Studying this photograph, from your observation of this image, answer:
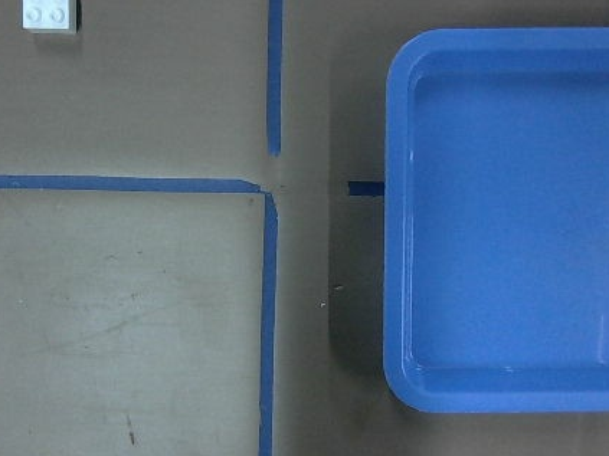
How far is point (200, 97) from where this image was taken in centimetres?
48.2

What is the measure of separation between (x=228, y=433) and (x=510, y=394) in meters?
0.209

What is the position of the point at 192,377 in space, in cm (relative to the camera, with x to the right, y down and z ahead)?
(-8.5, 11.4, 50.3)

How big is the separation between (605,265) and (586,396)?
0.097 m

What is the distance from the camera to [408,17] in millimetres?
484

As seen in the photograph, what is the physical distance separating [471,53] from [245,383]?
28.8cm

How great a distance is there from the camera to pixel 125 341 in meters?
0.498

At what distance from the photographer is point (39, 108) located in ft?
1.566

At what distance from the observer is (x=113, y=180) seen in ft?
1.589

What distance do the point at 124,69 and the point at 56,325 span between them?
0.649 ft

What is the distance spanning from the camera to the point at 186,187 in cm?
48.8

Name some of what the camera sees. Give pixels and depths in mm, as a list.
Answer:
- tray (400, 245): 467 mm
- block (49, 5): 455 mm

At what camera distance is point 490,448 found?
520mm

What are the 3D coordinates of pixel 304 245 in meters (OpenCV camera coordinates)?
(0.000, 0.013, 0.497)

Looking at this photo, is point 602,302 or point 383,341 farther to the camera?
point 602,302

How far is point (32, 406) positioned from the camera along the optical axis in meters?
0.499
